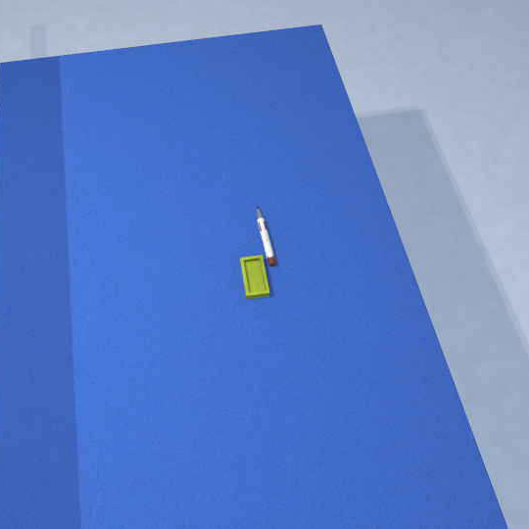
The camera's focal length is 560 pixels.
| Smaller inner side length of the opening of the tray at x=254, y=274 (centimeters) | 3.0 |
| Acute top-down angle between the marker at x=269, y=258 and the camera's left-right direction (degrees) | 77 |
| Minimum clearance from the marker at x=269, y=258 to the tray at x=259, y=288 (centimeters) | 0.8 |
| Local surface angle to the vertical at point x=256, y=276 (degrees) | 89 |
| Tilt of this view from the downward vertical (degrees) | 28 |
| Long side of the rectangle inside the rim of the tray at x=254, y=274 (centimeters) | 6.5 |
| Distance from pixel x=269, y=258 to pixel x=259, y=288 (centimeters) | 6.1 |
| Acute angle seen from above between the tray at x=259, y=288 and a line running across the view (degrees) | 80 |
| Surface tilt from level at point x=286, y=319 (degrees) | 0 |
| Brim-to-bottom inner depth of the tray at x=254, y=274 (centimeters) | 0.9 |
